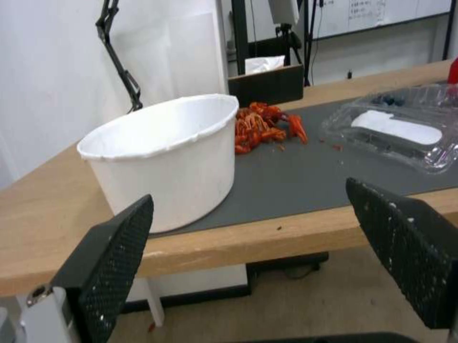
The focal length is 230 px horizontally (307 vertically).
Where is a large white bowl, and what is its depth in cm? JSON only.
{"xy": [165, 153], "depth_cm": 24.6}
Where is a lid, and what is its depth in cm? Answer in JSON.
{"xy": [395, 127], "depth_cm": 36.6}
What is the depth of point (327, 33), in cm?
245.1
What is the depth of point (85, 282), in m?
0.071
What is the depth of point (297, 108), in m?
0.629
